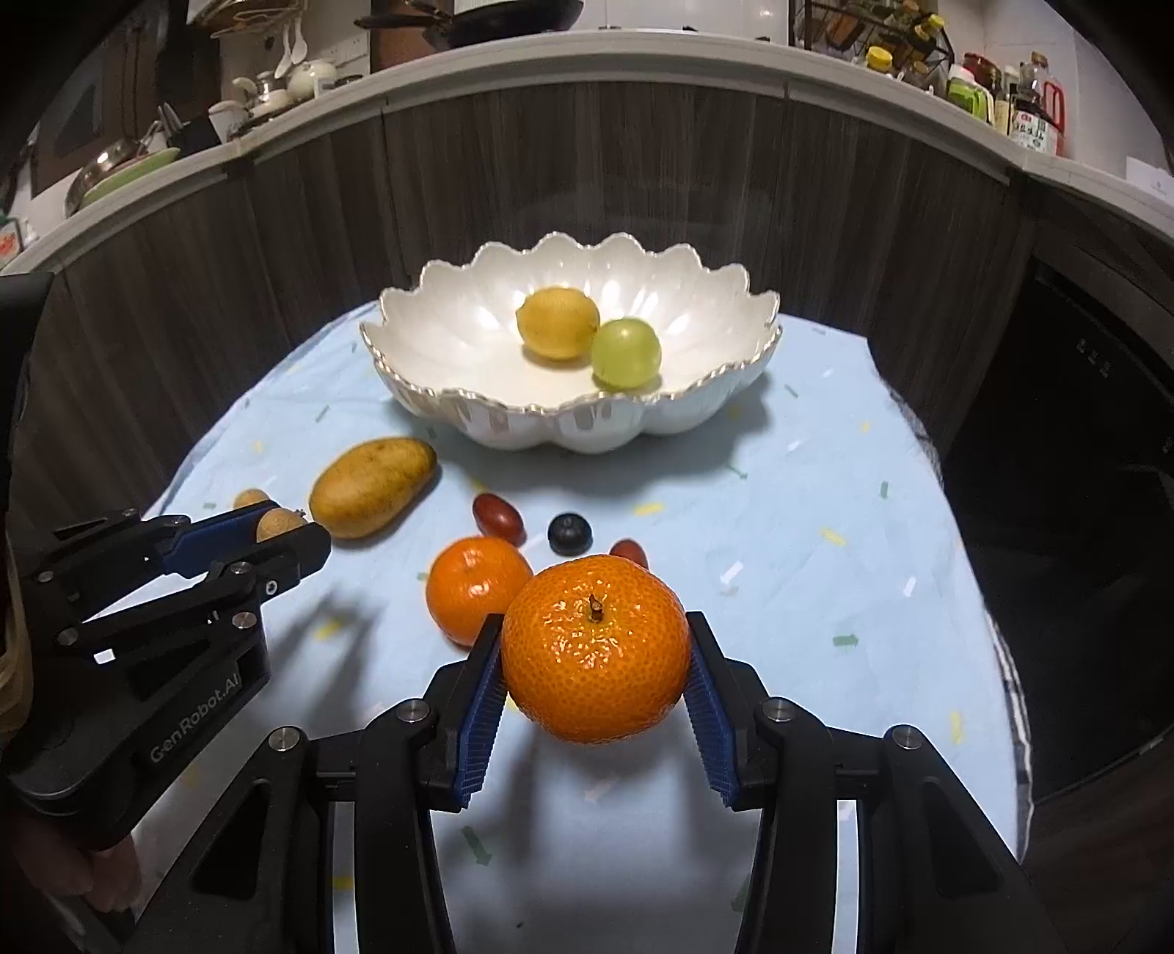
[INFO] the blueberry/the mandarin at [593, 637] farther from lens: The blueberry.
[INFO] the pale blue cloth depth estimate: 8.9 in.
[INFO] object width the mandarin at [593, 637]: 1.7 in.
